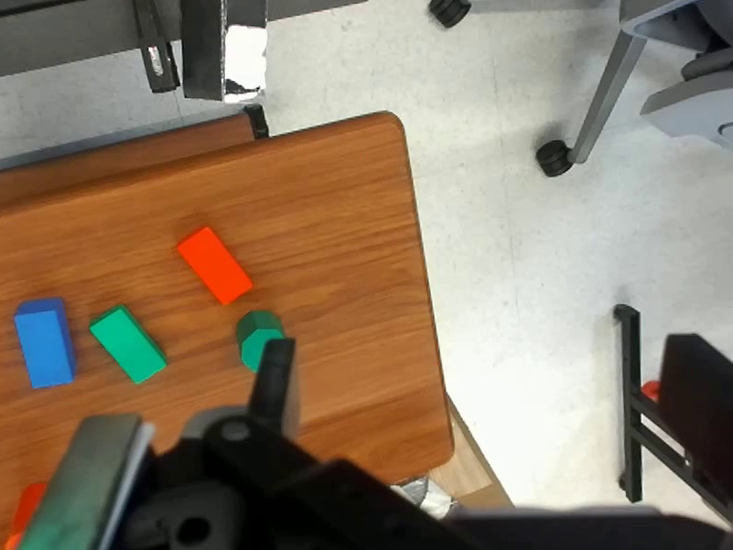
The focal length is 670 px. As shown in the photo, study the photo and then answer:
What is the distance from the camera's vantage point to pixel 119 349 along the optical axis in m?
0.512

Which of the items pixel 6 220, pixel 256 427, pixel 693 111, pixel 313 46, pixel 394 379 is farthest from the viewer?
pixel 313 46

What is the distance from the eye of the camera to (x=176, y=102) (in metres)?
1.157

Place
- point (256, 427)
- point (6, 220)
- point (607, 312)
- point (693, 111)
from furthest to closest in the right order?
point (607, 312) → point (693, 111) → point (6, 220) → point (256, 427)

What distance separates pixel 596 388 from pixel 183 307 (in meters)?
1.288

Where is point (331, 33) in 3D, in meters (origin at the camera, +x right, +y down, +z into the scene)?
(-0.060, -0.419, 1.174)

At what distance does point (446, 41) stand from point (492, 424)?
85.1 cm

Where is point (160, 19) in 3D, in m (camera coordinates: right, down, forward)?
(-0.145, -0.179, 0.476)

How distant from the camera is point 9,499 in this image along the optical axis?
55.3cm

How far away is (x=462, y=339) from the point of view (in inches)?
56.84

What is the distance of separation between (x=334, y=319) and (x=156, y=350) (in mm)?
146

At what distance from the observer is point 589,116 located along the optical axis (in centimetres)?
124.8

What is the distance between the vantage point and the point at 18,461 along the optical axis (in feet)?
1.784

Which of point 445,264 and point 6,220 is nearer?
point 6,220

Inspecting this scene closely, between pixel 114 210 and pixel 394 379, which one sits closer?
pixel 114 210

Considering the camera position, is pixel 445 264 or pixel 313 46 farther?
pixel 445 264

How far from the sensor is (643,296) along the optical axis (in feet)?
5.024

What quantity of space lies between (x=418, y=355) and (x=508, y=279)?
2.807 ft

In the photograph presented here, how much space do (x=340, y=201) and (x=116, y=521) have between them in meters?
0.460

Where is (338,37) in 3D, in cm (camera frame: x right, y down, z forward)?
(-4.9, -41.4, 117.7)

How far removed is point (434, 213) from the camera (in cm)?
133.1

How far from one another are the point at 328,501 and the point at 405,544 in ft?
0.042

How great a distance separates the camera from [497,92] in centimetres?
128.3
